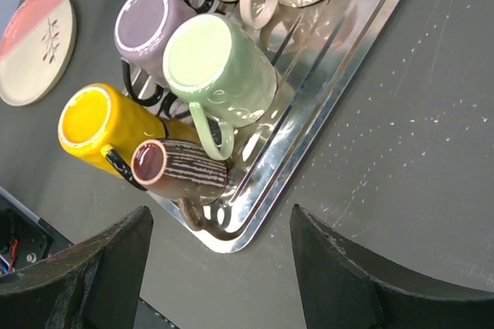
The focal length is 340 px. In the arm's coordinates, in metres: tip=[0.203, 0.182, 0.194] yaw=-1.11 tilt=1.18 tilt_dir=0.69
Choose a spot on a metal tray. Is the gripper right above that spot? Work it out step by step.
Metal tray: at (316, 45)
Going straight down, the gripper lands at: (318, 234)
Error right in the picture ≈ 0.012 m
Error up in the picture ≈ 0.186 m
Picture right, in the arm's axes = (cos(yaw), sin(yaw)) = (cos(-1.11), sin(-1.11)) = (0.445, -0.896)
Picture up, in the arm's axes = (-sin(yaw), cos(yaw)) = (0.896, 0.445)
Move = error right × picture right + error up × picture up = 0.012 × (0.445, -0.896) + 0.186 × (0.896, 0.445) = (0.172, 0.072) m
New position = tip + move = (0.203, 0.182) + (0.172, 0.072) = (0.375, 0.254) m
Distance to move = √(0.172² + 0.072²) = 0.186 m
Lined up (within 0.02 m)? 0.186 ≥ 0.02, so no
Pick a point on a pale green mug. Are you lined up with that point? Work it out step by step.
Pale green mug: at (216, 70)
Going straight down, the gripper lands at: (318, 234)
Error right in the picture ≈ -0.054 m
Error up in the picture ≈ 0.131 m
Picture right, in the arm's axes = (cos(yaw), sin(yaw)) = (cos(-1.11), sin(-1.11)) = (0.445, -0.896)
Picture up, in the arm's axes = (-sin(yaw), cos(yaw)) = (0.896, 0.445)
Move = error right × picture right + error up × picture up = -0.054 × (0.445, -0.896) + 0.131 × (0.896, 0.445) = (0.093, 0.107) m
New position = tip + move = (0.203, 0.182) + (0.093, 0.107) = (0.296, 0.289) m
Distance to move = √(0.093² + 0.107²) = 0.142 m
Lined up (within 0.02 m)? 0.142 ≥ 0.02, so no
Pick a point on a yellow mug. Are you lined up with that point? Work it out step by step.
Yellow mug: at (103, 126)
Going straight down, the gripper lands at: (318, 234)
Error right in the picture ≈ -0.182 m
Error up in the picture ≈ 0.104 m
Picture right, in the arm's axes = (cos(yaw), sin(yaw)) = (cos(-1.11), sin(-1.11)) = (0.445, -0.896)
Picture up, in the arm's axes = (-sin(yaw), cos(yaw)) = (0.896, 0.445)
Move = error right × picture right + error up × picture up = -0.182 × (0.445, -0.896) + 0.104 × (0.896, 0.445) = (0.012, 0.209) m
New position = tip + move = (0.203, 0.182) + (0.012, 0.209) = (0.215, 0.391) m
Distance to move = √(0.012² + 0.209²) = 0.209 m
Lined up (within 0.02 m)? 0.209 ≥ 0.02, so no
